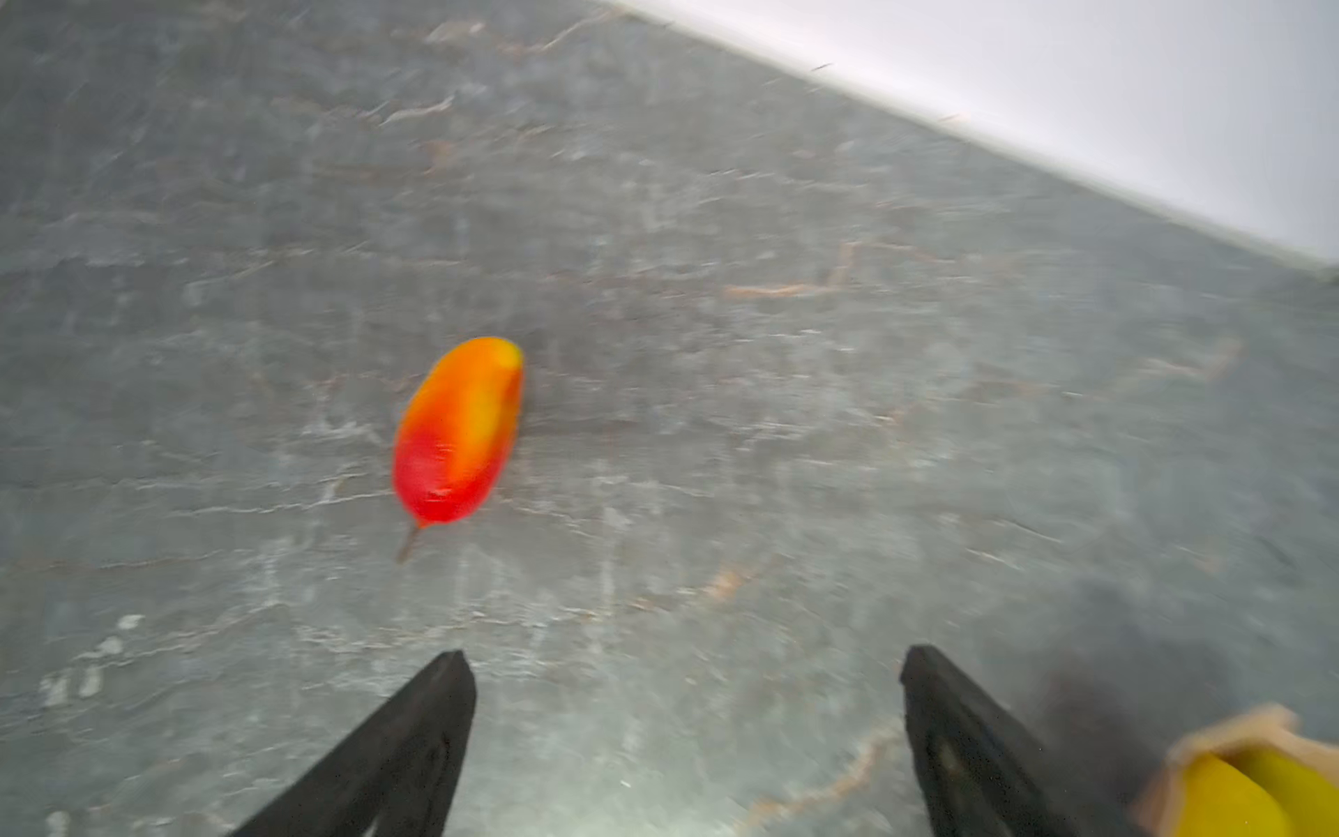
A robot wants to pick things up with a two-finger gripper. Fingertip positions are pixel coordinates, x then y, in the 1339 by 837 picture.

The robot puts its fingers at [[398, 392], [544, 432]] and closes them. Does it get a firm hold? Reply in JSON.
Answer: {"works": true}

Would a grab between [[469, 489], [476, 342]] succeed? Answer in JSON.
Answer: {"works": false, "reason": "finger_hits_object"}

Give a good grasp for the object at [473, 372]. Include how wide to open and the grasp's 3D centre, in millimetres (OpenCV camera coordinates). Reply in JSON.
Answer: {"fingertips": [[391, 424], [537, 448]], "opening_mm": 67, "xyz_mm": [-101, 11, 227]}

